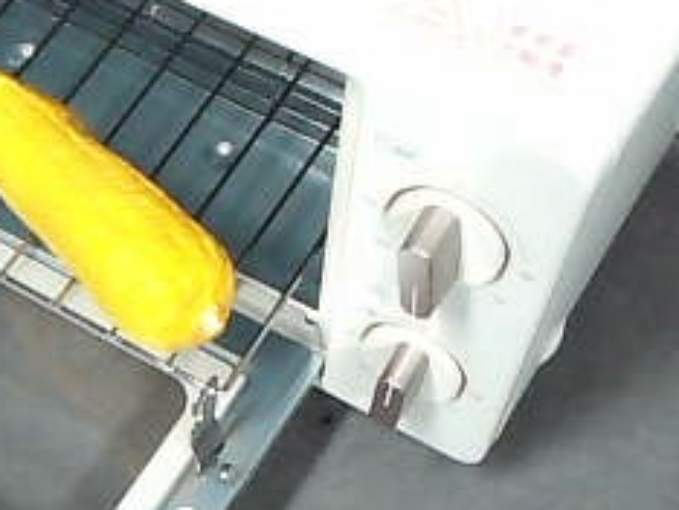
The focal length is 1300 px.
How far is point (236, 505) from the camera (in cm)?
49.7
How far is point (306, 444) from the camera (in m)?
0.51
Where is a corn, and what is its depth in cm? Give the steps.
Pixel: (91, 207)
Opposite edges: (49, 248), (131, 166)
Span in the image = √((131 - 49)² + (248 - 166)²) = 116 px
Physical span ≈ 3.9 cm
Distance = focal length × physical span / span in the image = 1300 × 3.9 / 116 = 43.7 cm
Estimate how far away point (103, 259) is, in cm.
41.9
